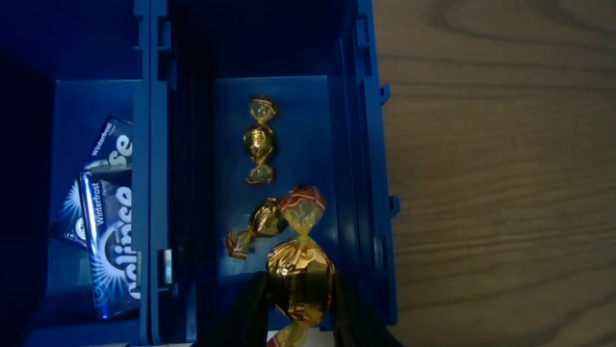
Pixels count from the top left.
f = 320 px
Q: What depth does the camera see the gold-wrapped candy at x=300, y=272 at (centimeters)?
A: roughly 9.0 cm
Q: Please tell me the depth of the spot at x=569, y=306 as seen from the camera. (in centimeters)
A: roughly 22.4 cm
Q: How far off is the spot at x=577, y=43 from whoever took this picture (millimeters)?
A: roughly 256 mm
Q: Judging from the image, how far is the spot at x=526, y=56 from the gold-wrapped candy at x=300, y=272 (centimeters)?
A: roughly 26.9 cm
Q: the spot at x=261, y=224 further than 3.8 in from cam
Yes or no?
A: yes
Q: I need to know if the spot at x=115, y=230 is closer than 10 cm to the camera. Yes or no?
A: no
